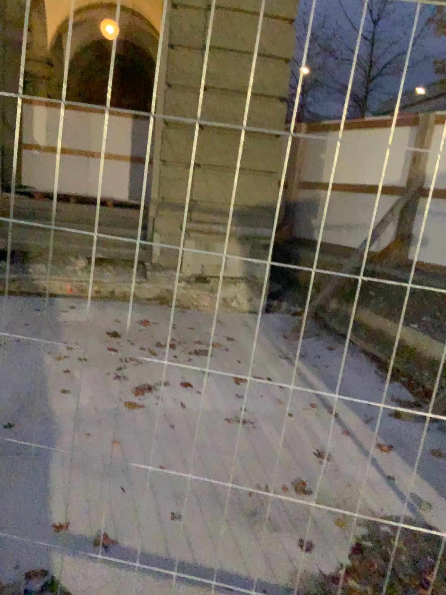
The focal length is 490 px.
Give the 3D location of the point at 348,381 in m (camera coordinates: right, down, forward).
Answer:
(1.27, 0.91, 4.95)

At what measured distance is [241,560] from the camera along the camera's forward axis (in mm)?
2172

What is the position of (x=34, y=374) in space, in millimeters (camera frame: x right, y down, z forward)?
(-1506, 669, 3955)

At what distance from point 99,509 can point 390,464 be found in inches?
73.4

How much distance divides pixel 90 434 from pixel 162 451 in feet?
1.57

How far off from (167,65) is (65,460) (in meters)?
2.34

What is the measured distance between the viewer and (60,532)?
7.19 feet

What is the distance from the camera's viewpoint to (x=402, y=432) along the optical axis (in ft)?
12.2

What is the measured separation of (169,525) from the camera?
2336 millimetres

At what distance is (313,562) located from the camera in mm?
2207

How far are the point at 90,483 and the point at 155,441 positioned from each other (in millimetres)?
555

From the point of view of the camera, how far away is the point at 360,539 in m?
2.41

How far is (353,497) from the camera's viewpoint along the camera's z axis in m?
2.76

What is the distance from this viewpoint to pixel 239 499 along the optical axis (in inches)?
103

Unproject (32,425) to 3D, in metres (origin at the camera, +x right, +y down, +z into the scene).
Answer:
(-1.21, 0.86, 3.13)

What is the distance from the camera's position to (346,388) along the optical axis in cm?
482
